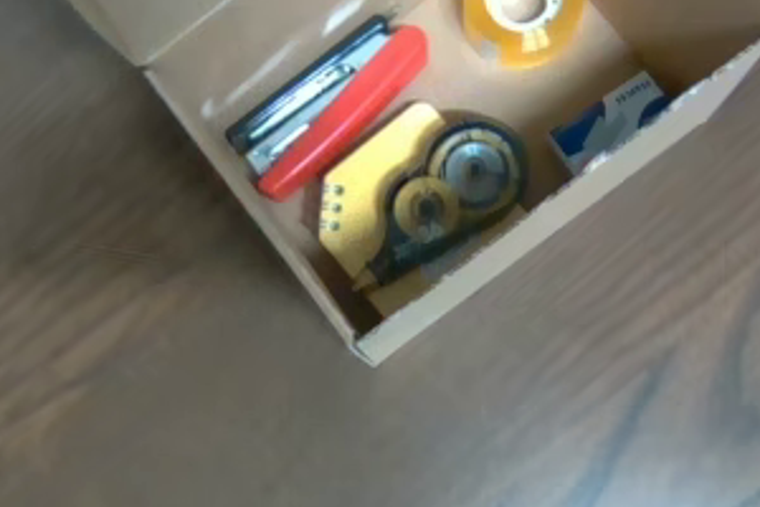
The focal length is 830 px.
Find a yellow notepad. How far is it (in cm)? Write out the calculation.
Location: (396, 148)
Endpoints: (332, 254), (406, 106)
Size in the image = √((406 − 332)² + (254 − 106)²) = 165 px
Physical size ≈ 7.7 cm
Distance = focal length × physical size ÷ size in the image = 830 × 7.7 ÷ 165 = 38.7 cm
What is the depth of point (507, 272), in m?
0.385
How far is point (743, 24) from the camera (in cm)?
30.3
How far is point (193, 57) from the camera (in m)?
0.324
